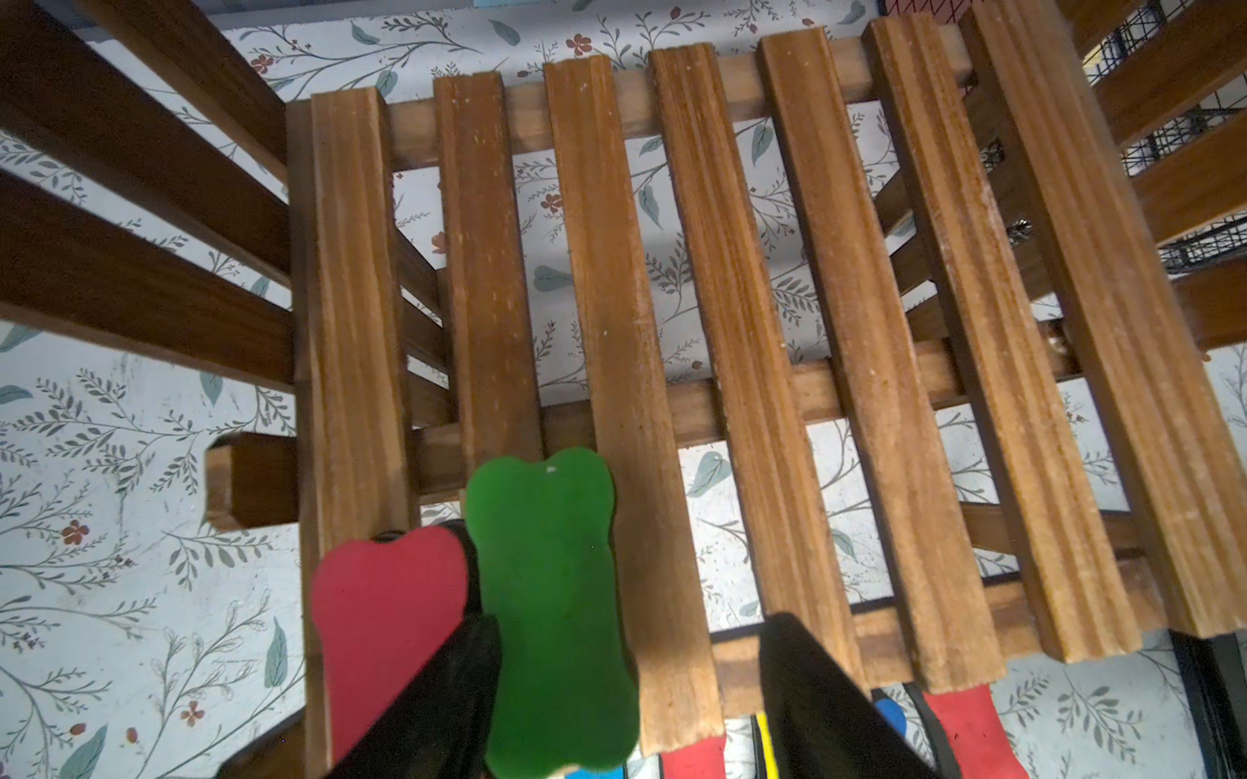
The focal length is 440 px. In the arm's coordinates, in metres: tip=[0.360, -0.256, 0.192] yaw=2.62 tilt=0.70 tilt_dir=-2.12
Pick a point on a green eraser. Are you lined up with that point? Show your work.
Green eraser: pixel (549, 607)
Where the gripper would land, going straight down: (622, 625)
Offset right in the image ≈ -0.017 m
Offset up in the image ≈ 0.004 m
Image right, in the arm's axes = (cos(yaw), sin(yaw)) = (cos(2.62), sin(2.62)) = (-0.867, 0.498)
Image up, in the arm's axes = (-sin(yaw), cos(yaw)) = (-0.498, -0.867)
Move = offset right × image right + offset up × image up = -0.017 × (-0.867, 0.498) + 0.004 × (-0.498, -0.867) = (0.013, -0.012) m
Target = tip + move = (0.360, -0.256) + (0.013, -0.012) = (0.373, -0.268) m
Distance to move = √(0.013² + (-0.012)²) = 0.018 m
Lined up (within 0.02 m)? 0.018 < 0.02, so yes
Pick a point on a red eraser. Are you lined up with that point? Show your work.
Red eraser: pixel (391, 607)
Where the gripper would land, going straight down: (622, 625)
Offset right in the image ≈ -0.055 m
Offset up in the image ≈ 0.003 m
Image right, in the arm's axes = (cos(yaw), sin(yaw)) = (cos(2.62), sin(2.62)) = (-0.867, 0.498)
Image up, in the arm's axes = (-sin(yaw), cos(yaw)) = (-0.498, -0.867)
Move = offset right × image right + offset up × image up = -0.055 × (-0.867, 0.498) + 0.003 × (-0.498, -0.867) = (0.046, -0.030) m
Target = tip + move = (0.360, -0.256) + (0.046, -0.030) = (0.406, -0.286) m
Distance to move = √(0.046² + (-0.030)²) = 0.055 m
Lined up (within 0.02 m)? 0.055 ≥ 0.02, so no
